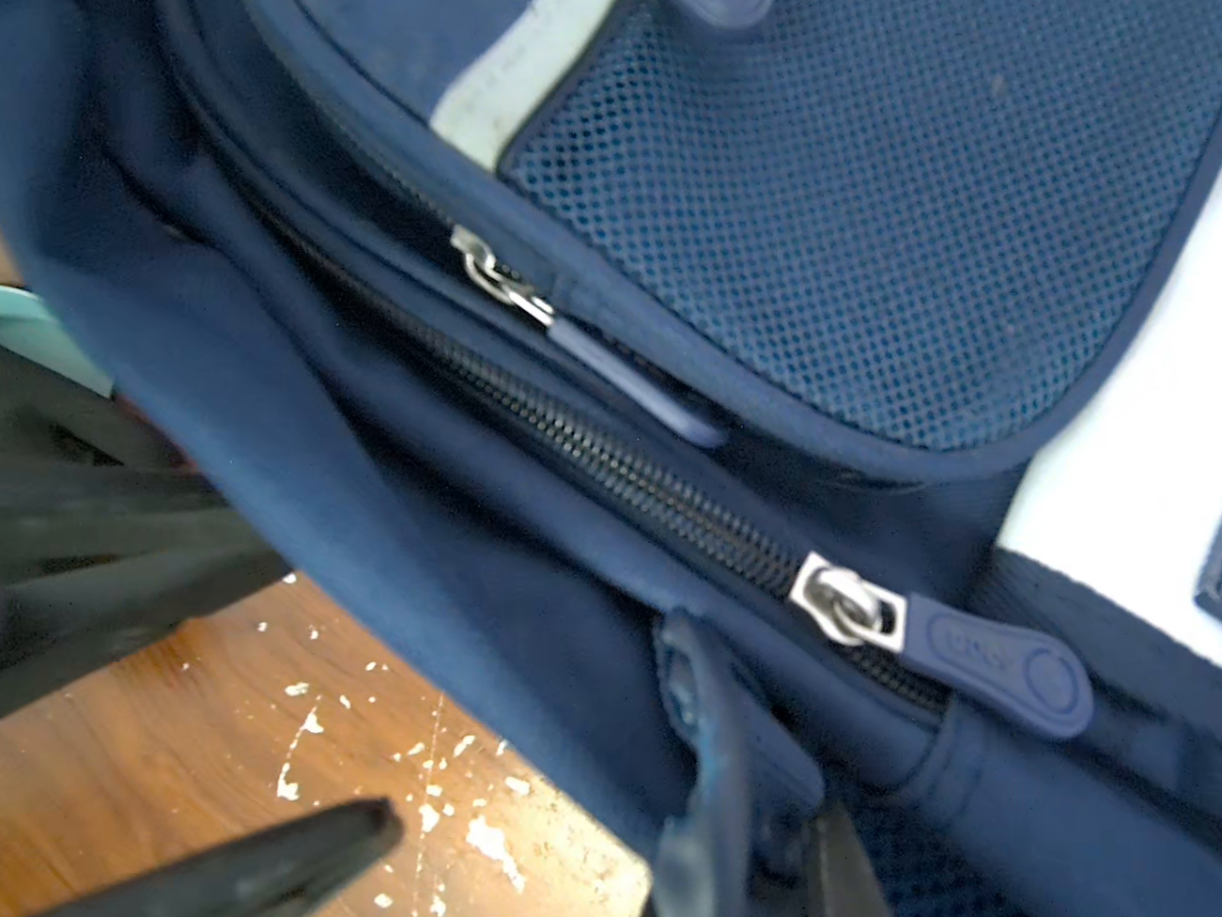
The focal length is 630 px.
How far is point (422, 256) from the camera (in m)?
0.108
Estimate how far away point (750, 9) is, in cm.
10.4
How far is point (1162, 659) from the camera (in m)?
0.115
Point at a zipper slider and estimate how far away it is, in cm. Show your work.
Location: (1013, 668)
Edges: (797, 575), (1092, 706)
Size in the image = √((1092 - 797)² + (706 - 575)²) = 323 px
Actual size ≈ 5.4 cm
Depth = focal length × actual size / size in the image = 630 × 5.4 / 323 = 10.5 cm
